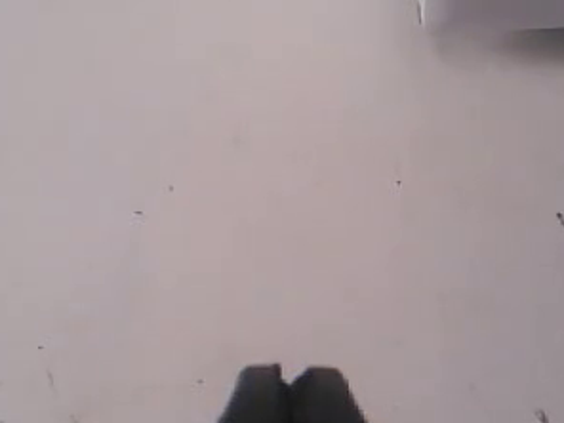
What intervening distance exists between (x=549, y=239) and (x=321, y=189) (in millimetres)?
80

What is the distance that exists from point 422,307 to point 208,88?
0.445 ft

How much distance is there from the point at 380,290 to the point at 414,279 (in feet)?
0.041

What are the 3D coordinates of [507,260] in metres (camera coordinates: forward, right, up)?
(0.311, 0.075, -0.016)

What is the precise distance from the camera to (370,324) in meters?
0.296

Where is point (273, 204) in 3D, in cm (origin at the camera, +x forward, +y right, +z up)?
(33.3, -0.3, 0.2)

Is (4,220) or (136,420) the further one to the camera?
(4,220)

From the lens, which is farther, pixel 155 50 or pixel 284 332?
pixel 155 50

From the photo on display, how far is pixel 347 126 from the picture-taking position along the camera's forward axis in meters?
0.359

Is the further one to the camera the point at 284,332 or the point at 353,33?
the point at 353,33

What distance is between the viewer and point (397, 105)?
1.201 ft

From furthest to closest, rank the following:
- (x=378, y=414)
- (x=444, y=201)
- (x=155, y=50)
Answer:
(x=155, y=50)
(x=444, y=201)
(x=378, y=414)

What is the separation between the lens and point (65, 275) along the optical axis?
1.033 feet

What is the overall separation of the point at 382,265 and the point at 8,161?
0.148 metres

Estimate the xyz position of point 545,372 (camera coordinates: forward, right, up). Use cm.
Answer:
(28.1, 7.8, -4.8)

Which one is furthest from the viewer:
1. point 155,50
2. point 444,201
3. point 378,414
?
point 155,50

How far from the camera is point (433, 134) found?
354mm

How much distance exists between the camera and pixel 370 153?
0.349 m

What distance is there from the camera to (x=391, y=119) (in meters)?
0.361

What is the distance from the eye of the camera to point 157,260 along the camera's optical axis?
1.043 ft

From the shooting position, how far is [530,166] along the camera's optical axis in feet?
1.116

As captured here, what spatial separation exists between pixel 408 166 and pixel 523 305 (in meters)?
0.071

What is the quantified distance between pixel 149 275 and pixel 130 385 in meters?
0.043
